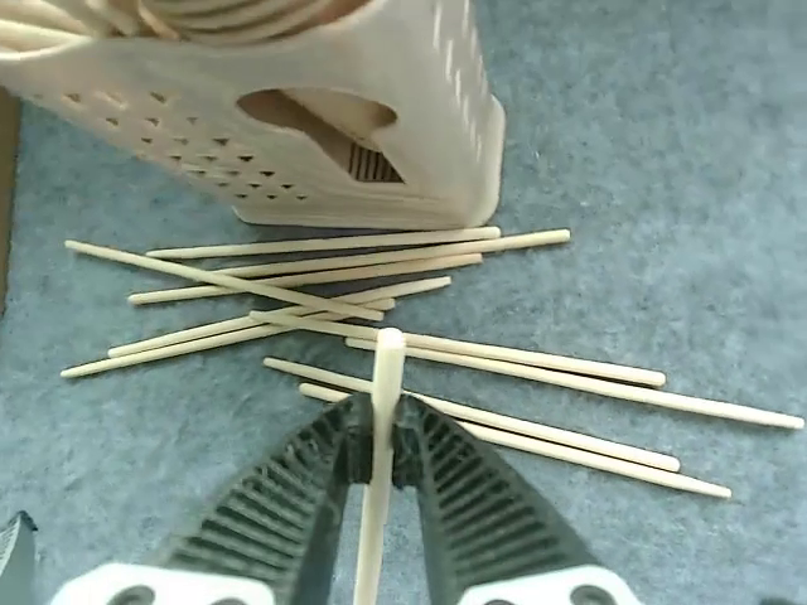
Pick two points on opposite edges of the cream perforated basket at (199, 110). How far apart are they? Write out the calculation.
True span ≈ 18.2 cm
Edge pixels: (58, 114), (503, 114)
Apparent span = 503 − 58 = 445 px
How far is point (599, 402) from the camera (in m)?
0.246
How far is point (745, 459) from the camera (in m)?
0.229
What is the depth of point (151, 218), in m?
0.321
